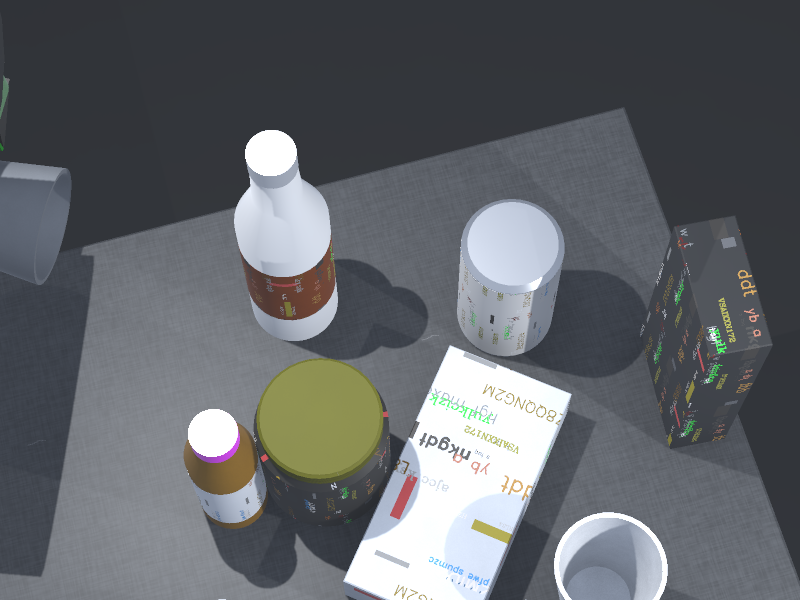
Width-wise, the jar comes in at 8 centimetres.
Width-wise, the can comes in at 6 centimetres.
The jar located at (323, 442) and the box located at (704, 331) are 24 centimetres apart.
